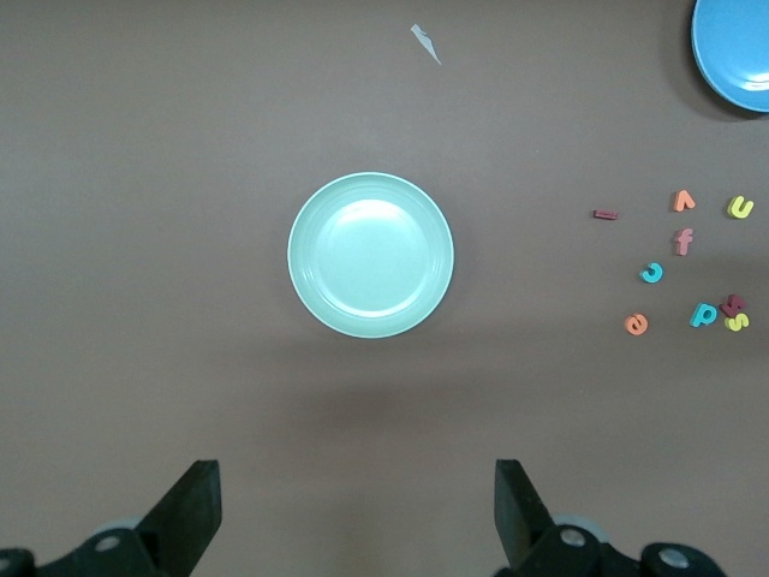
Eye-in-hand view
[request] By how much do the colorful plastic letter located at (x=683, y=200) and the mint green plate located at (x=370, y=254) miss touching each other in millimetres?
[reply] 278
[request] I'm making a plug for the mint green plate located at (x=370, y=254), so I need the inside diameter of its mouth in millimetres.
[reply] 185
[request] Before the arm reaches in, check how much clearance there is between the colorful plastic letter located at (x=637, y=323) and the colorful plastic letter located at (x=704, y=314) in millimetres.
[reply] 55
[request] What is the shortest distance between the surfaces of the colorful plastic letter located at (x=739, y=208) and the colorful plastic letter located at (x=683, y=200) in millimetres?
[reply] 40
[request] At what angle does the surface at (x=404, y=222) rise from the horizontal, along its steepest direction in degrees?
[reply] 4
